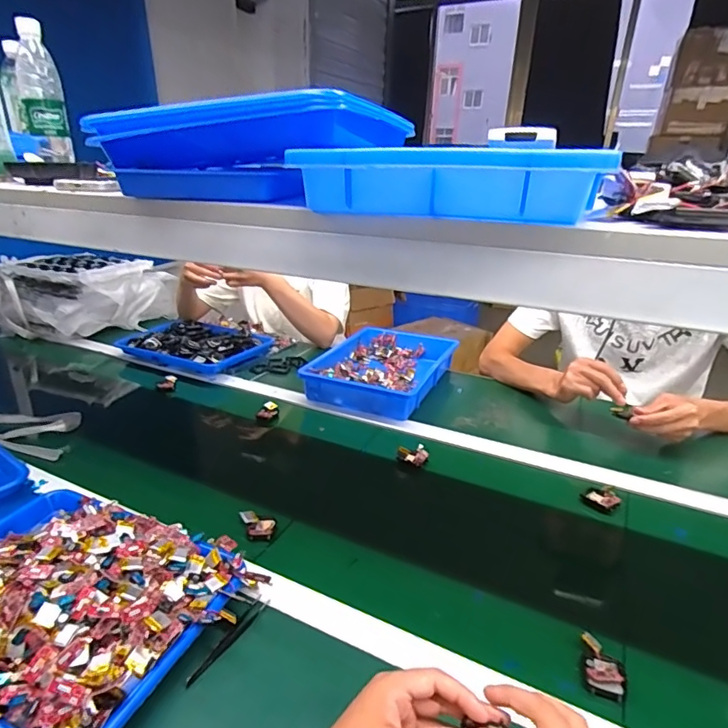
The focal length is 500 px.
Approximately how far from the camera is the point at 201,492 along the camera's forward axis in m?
0.952

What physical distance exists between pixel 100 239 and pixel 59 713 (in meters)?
0.425

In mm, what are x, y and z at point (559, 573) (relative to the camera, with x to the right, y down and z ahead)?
(452, 488, 1161)

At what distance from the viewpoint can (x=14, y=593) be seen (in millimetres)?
455

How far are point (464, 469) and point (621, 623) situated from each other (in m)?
0.631

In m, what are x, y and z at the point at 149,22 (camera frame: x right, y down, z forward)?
(-0.886, -1.397, 2.084)

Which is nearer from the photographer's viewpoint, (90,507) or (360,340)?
(90,507)

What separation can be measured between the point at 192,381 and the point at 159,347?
130 millimetres

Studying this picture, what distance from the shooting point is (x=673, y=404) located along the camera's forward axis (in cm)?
83.6

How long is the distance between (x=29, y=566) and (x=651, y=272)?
59.7 cm

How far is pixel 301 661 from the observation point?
495 millimetres

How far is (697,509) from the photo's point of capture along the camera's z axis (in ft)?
2.338

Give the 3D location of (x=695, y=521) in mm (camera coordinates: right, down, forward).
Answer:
(447, 215, 690)

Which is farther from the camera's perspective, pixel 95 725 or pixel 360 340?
pixel 360 340

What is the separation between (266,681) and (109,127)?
53.2 centimetres

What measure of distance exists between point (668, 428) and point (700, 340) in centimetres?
30.4

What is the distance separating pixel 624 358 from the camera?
1.089 meters

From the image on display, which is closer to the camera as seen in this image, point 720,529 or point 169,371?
point 720,529

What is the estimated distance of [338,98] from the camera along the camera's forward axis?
1.296 feet

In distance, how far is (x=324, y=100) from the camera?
1.276ft

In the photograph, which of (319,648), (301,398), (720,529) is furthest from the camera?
(301,398)

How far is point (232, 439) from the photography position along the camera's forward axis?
55.78 inches

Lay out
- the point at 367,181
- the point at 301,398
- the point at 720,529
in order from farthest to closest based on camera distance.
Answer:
the point at 301,398
the point at 720,529
the point at 367,181
